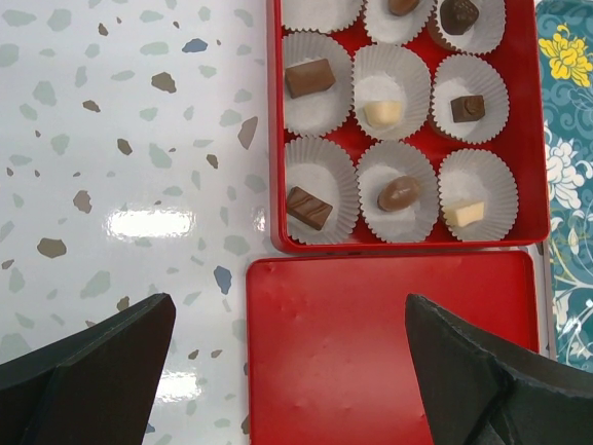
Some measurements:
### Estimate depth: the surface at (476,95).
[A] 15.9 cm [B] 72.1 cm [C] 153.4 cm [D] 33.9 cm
[D] 33.9 cm

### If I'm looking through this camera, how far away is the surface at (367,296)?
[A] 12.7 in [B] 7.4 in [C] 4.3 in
[A] 12.7 in

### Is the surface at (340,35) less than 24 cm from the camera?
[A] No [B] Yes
[A] No

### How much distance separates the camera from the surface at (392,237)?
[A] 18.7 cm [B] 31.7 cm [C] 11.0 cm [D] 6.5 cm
[B] 31.7 cm

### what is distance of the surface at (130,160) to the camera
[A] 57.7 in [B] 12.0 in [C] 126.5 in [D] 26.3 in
[B] 12.0 in

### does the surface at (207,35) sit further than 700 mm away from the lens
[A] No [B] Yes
[A] No

